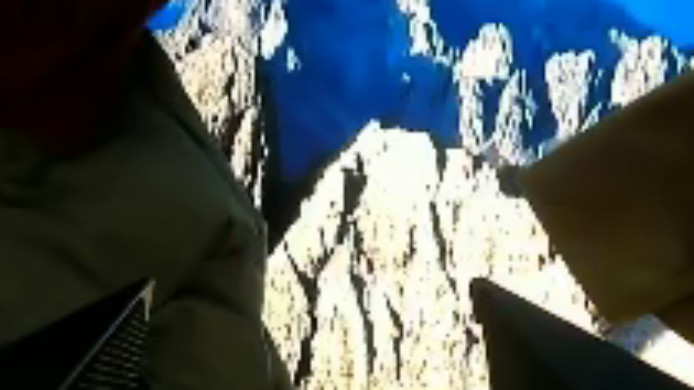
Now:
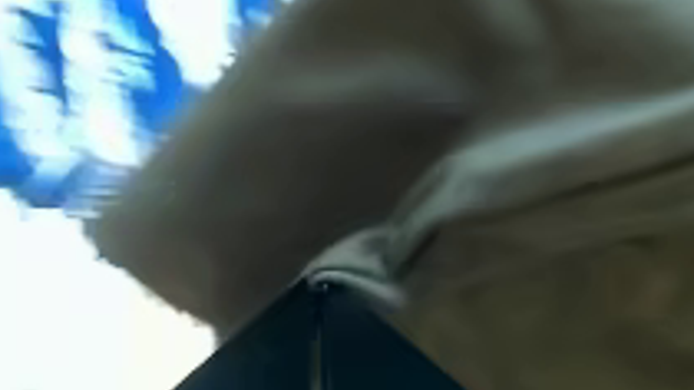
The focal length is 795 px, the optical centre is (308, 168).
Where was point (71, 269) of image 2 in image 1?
[483, 201]
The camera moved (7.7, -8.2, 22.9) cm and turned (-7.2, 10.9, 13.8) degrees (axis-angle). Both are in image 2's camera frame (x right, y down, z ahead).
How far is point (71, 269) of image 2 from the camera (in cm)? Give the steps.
In image 1: (483, 201)
Lens distortion: small
Without the rotation = (483, 201) rotated by (7.2, -10.9, -13.8) degrees = (322, 78)
Shift in x = 322 - 71 = 251 px
Pixels from centre = 322 - 308 = 14 px
Depth = (focal length · move right - pixels from centre · move ahead) / shift = (795 · 7.7 - 14 · 22.9) / 251 = (6121.5 - 320.6) / 251 = 5800.9 / 251 = 23.1 cm
